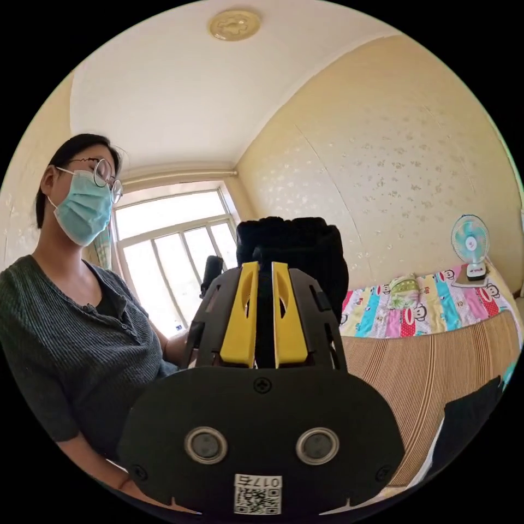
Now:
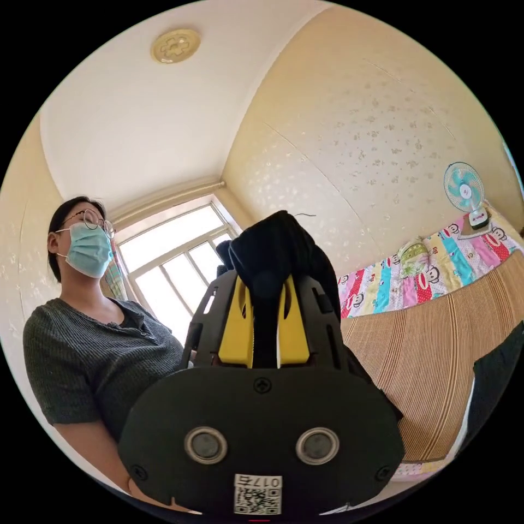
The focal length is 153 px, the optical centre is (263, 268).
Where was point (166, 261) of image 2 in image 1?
[159, 237]
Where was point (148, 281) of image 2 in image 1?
[136, 253]
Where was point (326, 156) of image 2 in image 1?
[345, 173]
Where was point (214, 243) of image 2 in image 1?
[212, 230]
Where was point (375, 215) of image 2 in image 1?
[377, 243]
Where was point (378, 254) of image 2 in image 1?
[370, 280]
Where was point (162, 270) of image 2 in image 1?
[153, 245]
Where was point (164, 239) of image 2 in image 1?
[163, 214]
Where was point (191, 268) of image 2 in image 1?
[182, 250]
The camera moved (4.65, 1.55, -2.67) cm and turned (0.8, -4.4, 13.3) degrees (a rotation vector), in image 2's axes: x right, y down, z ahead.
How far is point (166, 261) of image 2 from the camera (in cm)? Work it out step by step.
Same point in image 1: (159, 237)
Lens distortion: too large to triangulate
Depth by eye ≈ 193.2 cm
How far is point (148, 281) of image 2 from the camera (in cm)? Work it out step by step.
Same point in image 1: (136, 253)
Lens distortion: too large to triangulate
Depth by eye ≈ 172.2 cm
